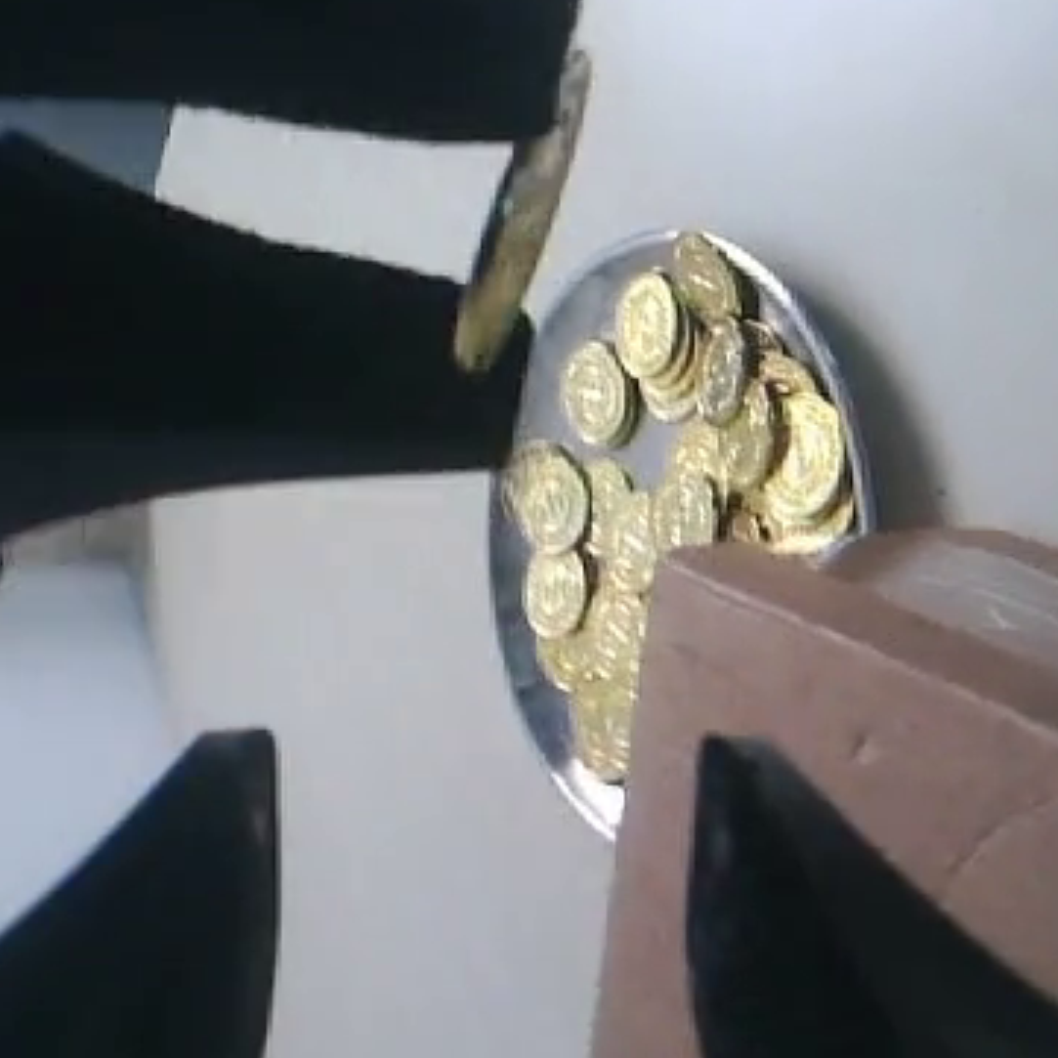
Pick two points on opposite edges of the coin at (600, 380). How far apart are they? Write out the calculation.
Actual span ≈ 3.6 cm
Opposite edges: (600, 341), (600, 444)
Span in the image = 444 - 341 = 103 px
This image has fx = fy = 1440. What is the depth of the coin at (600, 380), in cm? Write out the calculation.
Distance = focal length × actual span / span in the image = 1440 × 3.6 / 103 = 50.3 cm
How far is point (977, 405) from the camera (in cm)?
37.6
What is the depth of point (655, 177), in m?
0.496
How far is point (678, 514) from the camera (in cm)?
46.9
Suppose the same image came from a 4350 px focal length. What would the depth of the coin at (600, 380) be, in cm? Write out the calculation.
Distance = focal length × actual span / span in the image = 4350 × 3.6 / 103 = 152.0 cm
